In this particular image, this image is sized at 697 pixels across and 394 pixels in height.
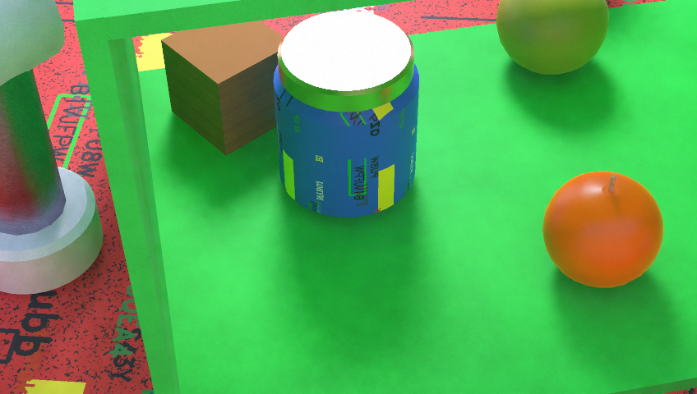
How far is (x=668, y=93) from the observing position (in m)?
0.750

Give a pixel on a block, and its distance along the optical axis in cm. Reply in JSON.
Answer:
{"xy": [223, 81], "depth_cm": 67.3}

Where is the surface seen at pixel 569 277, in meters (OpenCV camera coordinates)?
(0.122, 0.045, 0.639)

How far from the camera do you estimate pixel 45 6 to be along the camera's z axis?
1.813 ft

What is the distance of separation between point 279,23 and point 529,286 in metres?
0.294

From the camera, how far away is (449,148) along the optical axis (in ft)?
2.344

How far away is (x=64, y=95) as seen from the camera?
2.517ft

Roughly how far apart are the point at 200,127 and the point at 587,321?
0.266 metres

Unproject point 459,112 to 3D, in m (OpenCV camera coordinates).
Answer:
(0.070, -0.054, 0.738)

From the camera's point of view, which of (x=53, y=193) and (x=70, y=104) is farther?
(x=70, y=104)

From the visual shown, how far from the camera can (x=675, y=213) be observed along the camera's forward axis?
0.674 meters

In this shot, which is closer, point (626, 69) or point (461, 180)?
point (461, 180)

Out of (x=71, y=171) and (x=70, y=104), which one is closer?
(x=71, y=171)

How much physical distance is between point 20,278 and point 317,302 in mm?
162

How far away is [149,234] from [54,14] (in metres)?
0.139

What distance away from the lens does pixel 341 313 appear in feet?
2.042

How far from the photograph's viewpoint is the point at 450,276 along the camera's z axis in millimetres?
640

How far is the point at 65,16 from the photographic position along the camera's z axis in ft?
2.723
